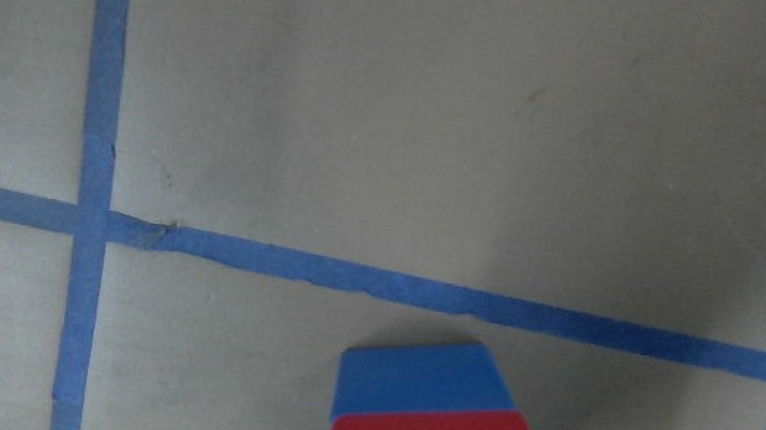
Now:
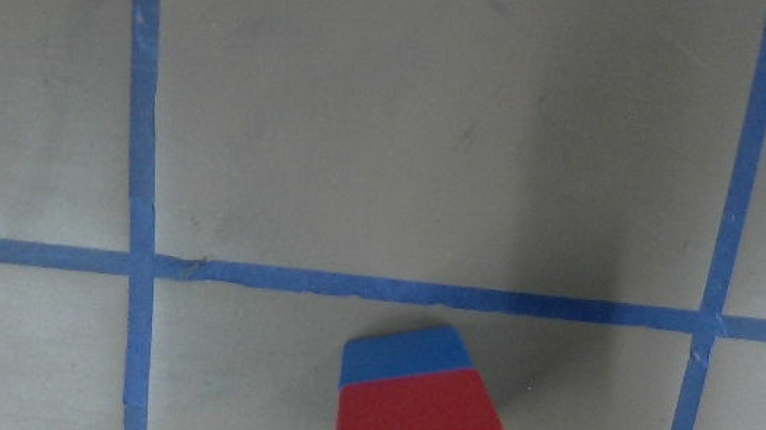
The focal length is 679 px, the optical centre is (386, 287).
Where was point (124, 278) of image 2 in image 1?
[68, 238]
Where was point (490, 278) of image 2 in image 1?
[539, 289]
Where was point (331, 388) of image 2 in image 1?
[319, 405]
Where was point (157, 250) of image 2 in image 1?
[113, 206]
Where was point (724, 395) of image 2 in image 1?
out of view
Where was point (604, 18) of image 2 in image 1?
out of view
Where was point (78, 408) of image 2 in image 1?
out of view
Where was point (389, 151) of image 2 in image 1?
[430, 109]
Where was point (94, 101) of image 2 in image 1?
out of view
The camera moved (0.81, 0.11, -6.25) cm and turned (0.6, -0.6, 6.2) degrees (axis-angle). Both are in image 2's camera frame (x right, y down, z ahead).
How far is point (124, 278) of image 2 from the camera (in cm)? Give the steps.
Match in image 1: (68, 238)
Lens distortion: small
With the camera's turn undone = (68, 238) rotated by (-0.6, 0.6, -6.2) degrees = (74, 279)
Parallax in x = 74 − 124 = -50 px
Pixels from centre = 74 − 386 = -312 px
Depth = (focal length × move right − pixels from centre × move ahead) ÷ parallax = (679 × 0.81 − (-312) × (-6.25)) ÷ (-50) = (549.99 − 1950) ÷ (-50) = -1400.01 ÷ (-50) = 28.0 cm
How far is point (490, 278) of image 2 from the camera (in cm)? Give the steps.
Match in image 1: (539, 289)
Lens distortion: small
With the camera's turn undone = (539, 289) rotated by (-0.6, 0.6, -6.2) degrees = (546, 279)
Parallax in x = 546 − 490 = 56 px
Pixels from centre = 546 − 386 = 160 px
Depth = (focal length × move right − pixels from centre × move ahead) ÷ parallax = (679 × 0.81 − 160 × (-6.25)) ÷ 56 = (549.99 − (-1000)) ÷ 56 = 1549.99 ÷ 56 = 27.7 cm
